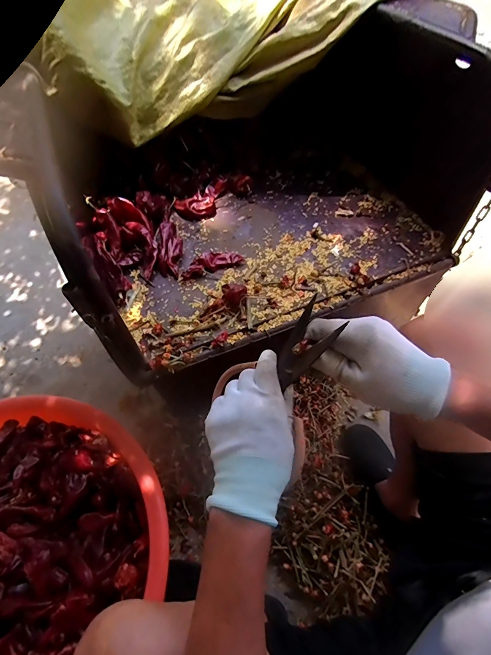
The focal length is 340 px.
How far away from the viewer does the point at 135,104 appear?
24.08 inches

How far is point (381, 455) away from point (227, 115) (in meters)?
0.743

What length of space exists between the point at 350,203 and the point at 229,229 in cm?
22.6

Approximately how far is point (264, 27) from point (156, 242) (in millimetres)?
402

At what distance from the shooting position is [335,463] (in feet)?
2.451

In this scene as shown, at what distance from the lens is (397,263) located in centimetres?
56.1

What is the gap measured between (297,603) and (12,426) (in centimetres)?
66.9

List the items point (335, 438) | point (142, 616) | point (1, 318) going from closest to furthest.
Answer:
point (142, 616), point (335, 438), point (1, 318)

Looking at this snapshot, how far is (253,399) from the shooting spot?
304 mm

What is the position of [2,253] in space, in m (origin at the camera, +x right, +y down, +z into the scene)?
(-0.899, -0.264, 1.253)

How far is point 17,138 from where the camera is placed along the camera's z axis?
0.401 metres

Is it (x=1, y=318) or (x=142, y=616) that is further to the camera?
(x=1, y=318)

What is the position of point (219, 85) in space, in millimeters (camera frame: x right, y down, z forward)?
(-46, -410, 634)

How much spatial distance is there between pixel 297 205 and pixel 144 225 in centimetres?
28.5

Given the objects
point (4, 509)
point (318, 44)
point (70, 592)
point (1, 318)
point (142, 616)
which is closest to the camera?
point (142, 616)

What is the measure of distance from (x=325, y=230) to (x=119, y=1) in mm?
558

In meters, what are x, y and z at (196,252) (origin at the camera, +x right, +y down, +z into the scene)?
(-0.087, -0.126, 0.608)

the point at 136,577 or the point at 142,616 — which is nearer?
the point at 142,616

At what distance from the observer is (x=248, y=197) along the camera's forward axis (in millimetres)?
694

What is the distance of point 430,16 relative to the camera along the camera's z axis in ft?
1.708

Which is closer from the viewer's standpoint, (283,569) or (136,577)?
(136,577)

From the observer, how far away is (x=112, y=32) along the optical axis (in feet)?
2.028

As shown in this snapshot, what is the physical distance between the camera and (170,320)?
51.7 cm
